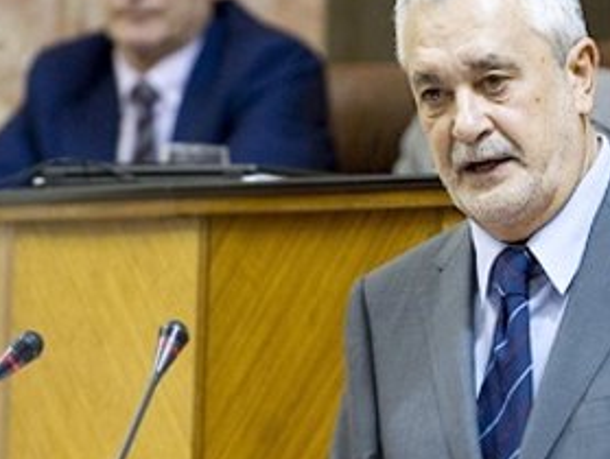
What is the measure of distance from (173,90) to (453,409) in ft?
20.9

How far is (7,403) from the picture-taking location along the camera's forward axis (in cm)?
1103

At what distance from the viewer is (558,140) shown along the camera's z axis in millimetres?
7422

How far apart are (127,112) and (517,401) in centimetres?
635

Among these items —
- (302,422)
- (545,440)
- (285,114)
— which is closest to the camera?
(545,440)

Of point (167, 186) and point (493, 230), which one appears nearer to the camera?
point (493, 230)

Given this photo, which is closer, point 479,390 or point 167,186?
point 479,390

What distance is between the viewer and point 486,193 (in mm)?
7388

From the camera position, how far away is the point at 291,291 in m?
10.1

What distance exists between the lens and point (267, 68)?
44.6 feet

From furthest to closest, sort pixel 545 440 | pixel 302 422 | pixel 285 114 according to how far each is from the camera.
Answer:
pixel 285 114, pixel 302 422, pixel 545 440

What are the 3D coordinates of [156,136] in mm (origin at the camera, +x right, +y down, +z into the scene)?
(-324, -203, 13547)

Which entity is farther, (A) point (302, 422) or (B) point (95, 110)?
(B) point (95, 110)

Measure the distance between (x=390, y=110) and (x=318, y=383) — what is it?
3.70 m

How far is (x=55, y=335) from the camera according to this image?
10833mm

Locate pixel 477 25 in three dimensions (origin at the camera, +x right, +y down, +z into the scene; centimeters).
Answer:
(20, -24, 735)

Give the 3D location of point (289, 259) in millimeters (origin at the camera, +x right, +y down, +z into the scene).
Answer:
(-25, 48, 10121)

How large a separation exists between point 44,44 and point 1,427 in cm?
494

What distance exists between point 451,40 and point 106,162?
16.2ft

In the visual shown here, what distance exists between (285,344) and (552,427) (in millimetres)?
2976

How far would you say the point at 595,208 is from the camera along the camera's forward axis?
7471mm

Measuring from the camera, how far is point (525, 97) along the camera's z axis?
7392mm

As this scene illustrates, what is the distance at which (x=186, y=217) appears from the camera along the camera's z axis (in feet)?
34.0
